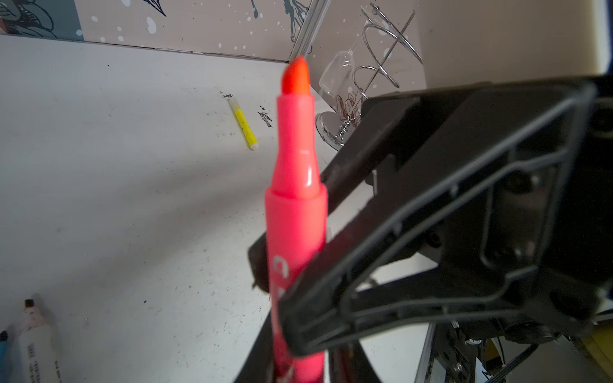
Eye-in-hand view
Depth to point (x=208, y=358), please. Its depth is about 208 millimeters.
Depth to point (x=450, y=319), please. Its depth is about 61 millimeters.
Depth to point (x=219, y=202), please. Its depth is about 311 millimeters.
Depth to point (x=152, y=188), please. Its depth is about 278 millimeters.
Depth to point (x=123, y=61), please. Its depth is about 381 millimeters.
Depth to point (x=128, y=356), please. Its depth is about 185 millimeters.
